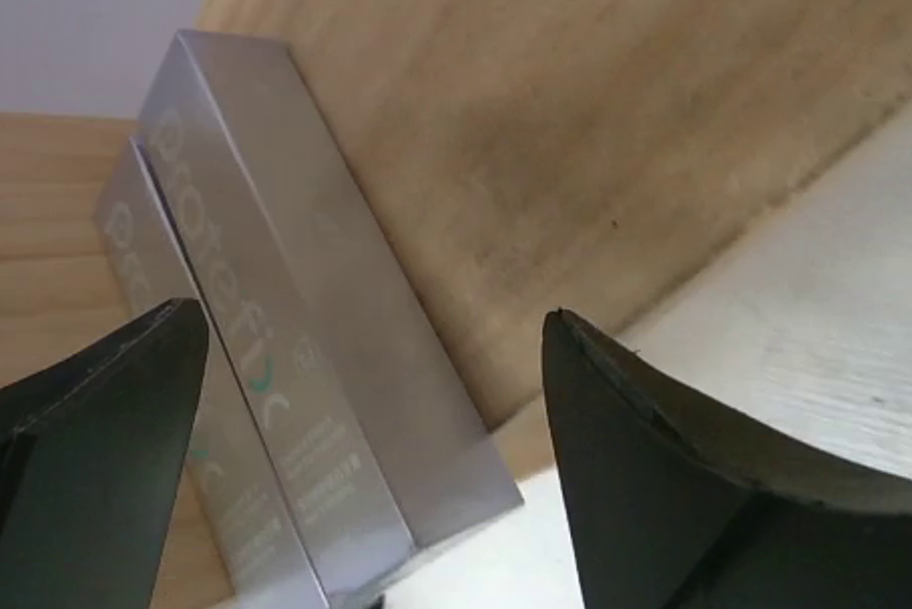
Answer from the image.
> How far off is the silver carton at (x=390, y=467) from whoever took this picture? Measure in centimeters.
~18.8 cm
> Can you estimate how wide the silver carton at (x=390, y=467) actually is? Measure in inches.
~2.2 in
